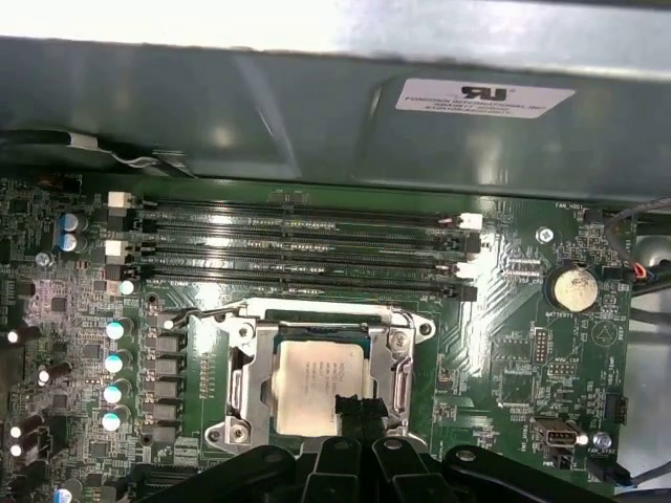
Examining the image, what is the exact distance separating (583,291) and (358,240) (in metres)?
0.105

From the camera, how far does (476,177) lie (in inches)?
6.01

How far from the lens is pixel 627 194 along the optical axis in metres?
0.168

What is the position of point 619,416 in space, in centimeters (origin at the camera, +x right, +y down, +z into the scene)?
(13.2, 7.4, 19.1)

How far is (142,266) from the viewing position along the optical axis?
0.603 feet

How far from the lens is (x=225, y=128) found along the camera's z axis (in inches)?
4.56

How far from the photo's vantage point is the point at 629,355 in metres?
0.209

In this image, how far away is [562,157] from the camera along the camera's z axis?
0.118 m

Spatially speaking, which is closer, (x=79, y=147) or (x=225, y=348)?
(x=79, y=147)

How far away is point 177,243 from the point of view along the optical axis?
0.620 feet

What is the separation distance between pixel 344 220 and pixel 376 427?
0.092 m

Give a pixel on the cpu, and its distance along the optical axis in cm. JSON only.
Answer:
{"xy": [312, 369], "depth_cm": 18.5}

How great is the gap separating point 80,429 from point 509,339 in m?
0.206

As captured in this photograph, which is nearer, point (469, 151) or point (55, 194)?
point (469, 151)

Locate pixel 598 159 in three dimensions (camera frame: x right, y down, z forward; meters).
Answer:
(0.076, -0.028, 0.118)

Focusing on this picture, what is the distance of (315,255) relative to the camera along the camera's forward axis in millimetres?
190

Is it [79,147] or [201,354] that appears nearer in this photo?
[79,147]

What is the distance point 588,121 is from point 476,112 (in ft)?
0.079
